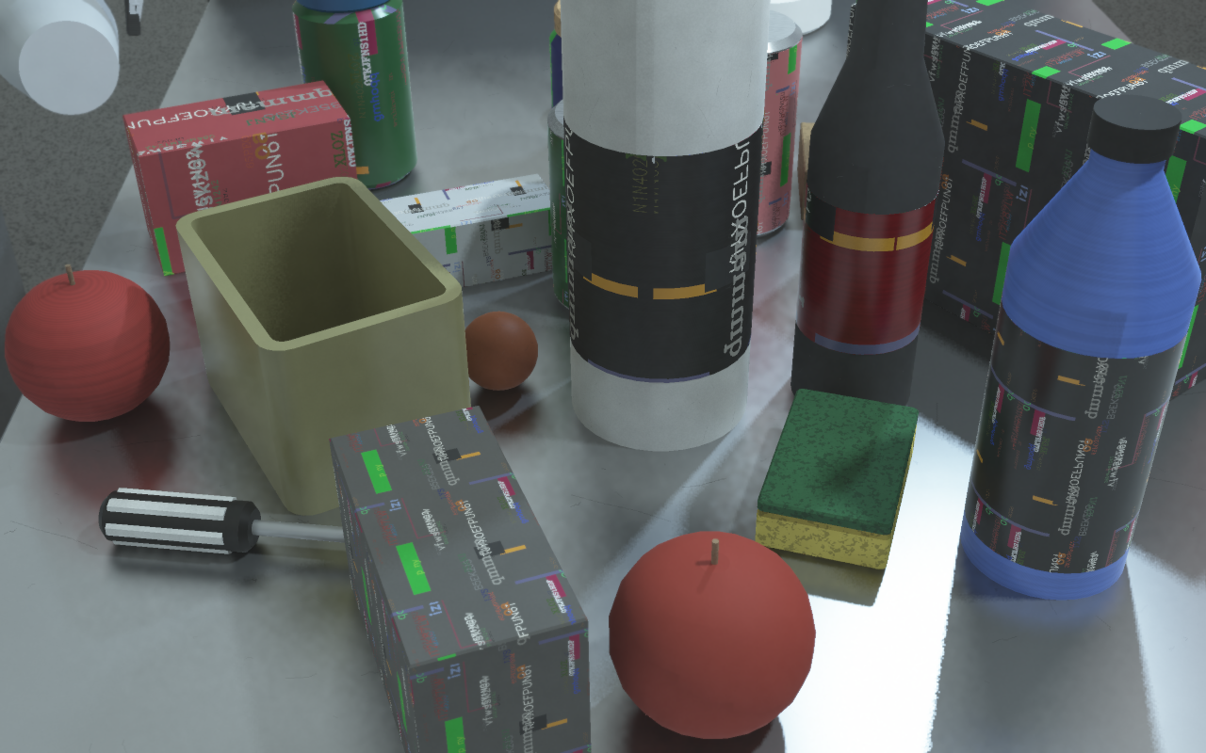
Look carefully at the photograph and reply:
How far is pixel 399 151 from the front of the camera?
2.926 feet

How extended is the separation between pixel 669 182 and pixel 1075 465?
199 mm

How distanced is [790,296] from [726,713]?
34.2 cm

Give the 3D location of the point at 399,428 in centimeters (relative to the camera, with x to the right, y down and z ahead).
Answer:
(-8.0, 2.1, 55.8)

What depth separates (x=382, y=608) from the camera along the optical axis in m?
0.49

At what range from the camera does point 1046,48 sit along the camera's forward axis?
0.70m

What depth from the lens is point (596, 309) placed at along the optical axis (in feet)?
2.11

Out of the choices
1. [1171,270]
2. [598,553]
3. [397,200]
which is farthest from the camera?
[397,200]

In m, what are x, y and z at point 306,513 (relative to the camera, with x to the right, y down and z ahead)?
(-0.134, 0.062, 0.639)

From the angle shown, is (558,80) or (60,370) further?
(558,80)

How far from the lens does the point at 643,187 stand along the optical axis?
1.956 feet

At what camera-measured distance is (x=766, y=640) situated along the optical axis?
493 mm

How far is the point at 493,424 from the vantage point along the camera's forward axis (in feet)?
2.28

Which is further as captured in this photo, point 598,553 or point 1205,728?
point 598,553

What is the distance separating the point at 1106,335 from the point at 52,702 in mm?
423

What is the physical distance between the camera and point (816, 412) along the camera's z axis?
655 millimetres

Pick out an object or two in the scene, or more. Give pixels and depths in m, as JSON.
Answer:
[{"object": "sponge", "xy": [838, 478], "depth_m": 0.615}, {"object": "screwdriver", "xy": [195, 522], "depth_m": 0.606}]

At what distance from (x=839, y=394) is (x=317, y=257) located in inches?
10.81
